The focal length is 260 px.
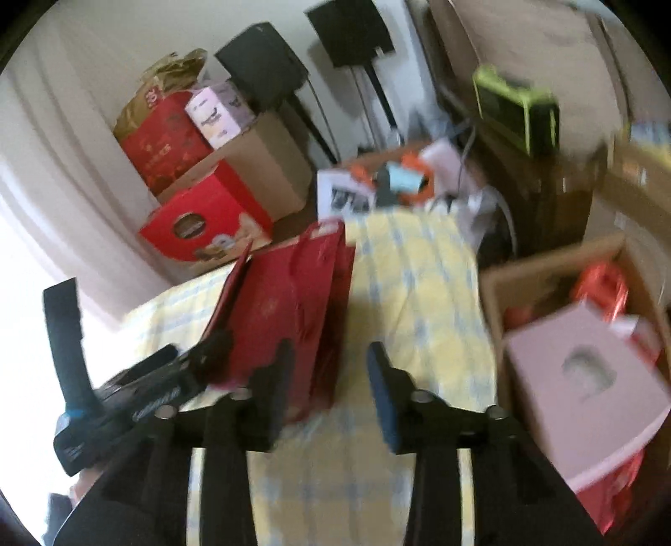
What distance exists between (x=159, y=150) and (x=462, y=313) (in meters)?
0.733

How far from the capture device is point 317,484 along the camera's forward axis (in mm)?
120

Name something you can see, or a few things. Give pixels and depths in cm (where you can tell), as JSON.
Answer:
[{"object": "pink box", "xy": [587, 391]}, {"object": "bag", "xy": [289, 319], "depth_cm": 17.0}, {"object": "open cardboard box", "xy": [545, 265], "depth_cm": 21.7}]

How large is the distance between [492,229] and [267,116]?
59.9 centimetres

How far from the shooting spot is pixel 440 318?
6.13 inches

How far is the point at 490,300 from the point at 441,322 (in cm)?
12.9

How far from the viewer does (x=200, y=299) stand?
300 millimetres

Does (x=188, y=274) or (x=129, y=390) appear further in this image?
(x=188, y=274)

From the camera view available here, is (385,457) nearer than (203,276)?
Yes

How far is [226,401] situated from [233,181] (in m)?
0.580

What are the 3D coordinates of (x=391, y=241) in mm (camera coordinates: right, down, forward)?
(53, -32, 214)

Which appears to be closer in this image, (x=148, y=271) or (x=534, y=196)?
(x=534, y=196)

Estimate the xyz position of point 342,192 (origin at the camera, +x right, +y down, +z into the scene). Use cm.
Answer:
(2.9, -19.6, 56.5)

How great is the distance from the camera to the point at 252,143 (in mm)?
522

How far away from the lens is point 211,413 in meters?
0.066

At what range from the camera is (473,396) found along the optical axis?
123 millimetres

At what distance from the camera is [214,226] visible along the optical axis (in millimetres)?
589

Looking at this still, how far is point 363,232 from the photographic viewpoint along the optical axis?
0.775 feet
